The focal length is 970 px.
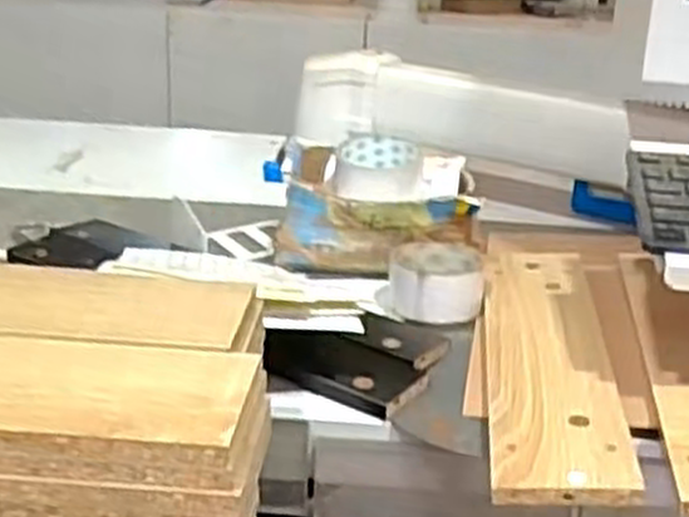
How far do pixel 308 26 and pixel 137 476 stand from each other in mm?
1937

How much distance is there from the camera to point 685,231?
2.034 ft

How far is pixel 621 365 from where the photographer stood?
694mm

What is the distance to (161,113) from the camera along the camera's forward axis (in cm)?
233.7

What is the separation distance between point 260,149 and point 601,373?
0.66 m

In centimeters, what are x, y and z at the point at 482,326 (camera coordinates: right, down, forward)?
(11.1, 5.5, 77.3)

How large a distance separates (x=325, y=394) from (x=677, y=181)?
0.29m

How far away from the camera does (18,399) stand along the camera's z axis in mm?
465

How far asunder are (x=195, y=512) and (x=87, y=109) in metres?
1.98

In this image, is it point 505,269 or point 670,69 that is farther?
point 505,269

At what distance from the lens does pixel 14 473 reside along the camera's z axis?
0.45 metres

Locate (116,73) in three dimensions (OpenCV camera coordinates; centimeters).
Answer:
(-53.0, -43.0, 228.8)

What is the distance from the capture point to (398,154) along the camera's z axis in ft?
3.04

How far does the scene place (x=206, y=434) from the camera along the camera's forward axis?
17.67 inches

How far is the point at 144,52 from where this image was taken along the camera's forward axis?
2.27 m

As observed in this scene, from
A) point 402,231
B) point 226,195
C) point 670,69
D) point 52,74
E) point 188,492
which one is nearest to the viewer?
point 188,492

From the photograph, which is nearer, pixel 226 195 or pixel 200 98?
pixel 226 195

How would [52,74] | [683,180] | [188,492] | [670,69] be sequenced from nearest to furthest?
[188,492]
[683,180]
[670,69]
[52,74]

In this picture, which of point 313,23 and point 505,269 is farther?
point 313,23

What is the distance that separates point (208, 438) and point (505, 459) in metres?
0.22

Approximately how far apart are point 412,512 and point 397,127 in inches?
19.92

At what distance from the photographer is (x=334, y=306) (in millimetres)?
681

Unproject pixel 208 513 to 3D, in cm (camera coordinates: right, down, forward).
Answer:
(-6.2, 11.8, 45.2)
